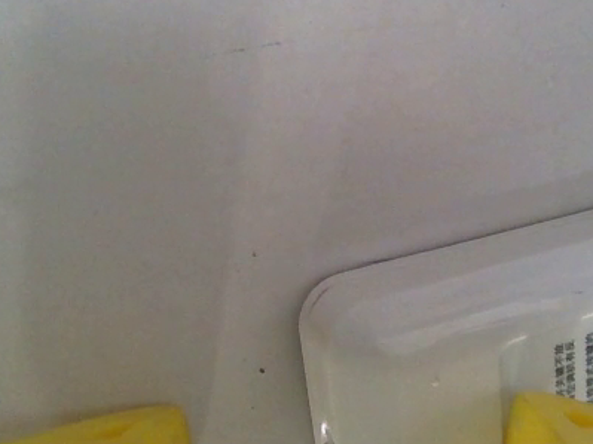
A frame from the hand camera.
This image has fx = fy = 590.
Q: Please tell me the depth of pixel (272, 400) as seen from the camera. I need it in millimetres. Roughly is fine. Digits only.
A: 95
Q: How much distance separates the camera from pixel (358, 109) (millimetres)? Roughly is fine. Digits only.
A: 89
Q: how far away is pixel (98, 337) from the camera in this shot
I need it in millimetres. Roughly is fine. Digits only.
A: 85
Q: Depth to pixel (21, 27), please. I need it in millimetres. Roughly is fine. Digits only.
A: 74
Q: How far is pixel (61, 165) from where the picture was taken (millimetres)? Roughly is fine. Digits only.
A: 78
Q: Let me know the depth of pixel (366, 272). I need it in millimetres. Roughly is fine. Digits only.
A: 92
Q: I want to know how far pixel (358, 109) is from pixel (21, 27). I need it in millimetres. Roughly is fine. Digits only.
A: 47
